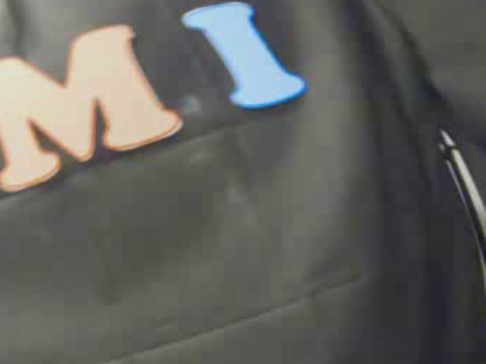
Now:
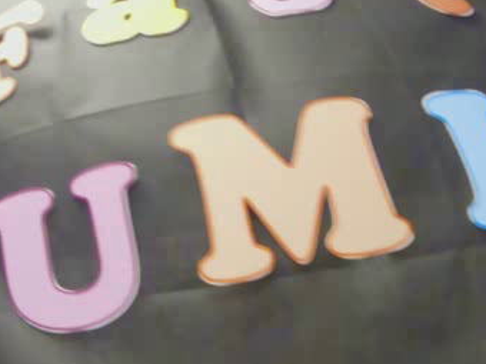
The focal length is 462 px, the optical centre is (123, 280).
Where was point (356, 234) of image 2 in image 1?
[128, 130]
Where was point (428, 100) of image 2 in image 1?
[188, 16]
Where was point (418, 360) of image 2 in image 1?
[207, 226]
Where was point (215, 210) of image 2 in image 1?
[4, 132]
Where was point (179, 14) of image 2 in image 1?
out of view
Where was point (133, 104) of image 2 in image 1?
out of view
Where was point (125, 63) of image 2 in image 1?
out of view
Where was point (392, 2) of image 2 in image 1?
out of view
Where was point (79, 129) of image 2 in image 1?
out of view
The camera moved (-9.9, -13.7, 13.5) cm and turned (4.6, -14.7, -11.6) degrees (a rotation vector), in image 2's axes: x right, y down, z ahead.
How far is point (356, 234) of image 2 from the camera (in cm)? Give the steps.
Same point in image 1: (128, 130)
Lens distortion: too large to triangulate
Depth ≈ 66.7 cm
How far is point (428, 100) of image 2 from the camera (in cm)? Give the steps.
Same point in image 1: (188, 16)
Lens distortion: too large to triangulate
Depth ≈ 67.4 cm
